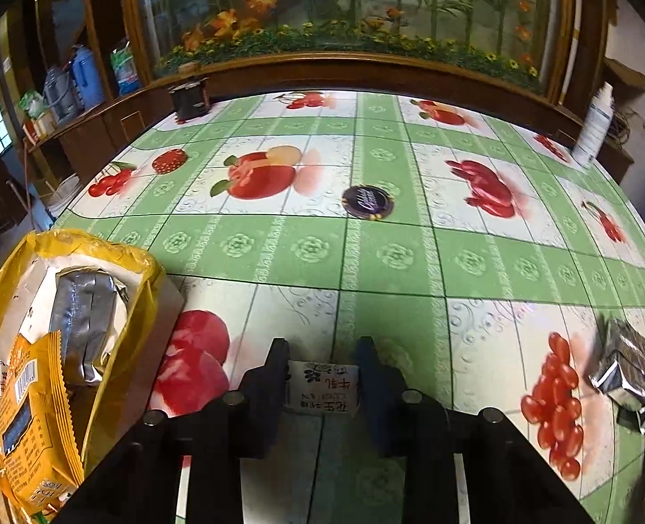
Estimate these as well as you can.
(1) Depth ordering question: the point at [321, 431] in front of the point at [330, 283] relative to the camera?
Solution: Yes
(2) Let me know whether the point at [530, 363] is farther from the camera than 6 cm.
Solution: Yes
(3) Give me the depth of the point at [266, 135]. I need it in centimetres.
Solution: 27.9
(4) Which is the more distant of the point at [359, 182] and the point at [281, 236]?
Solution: point at [359, 182]
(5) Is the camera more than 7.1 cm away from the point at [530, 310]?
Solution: Yes
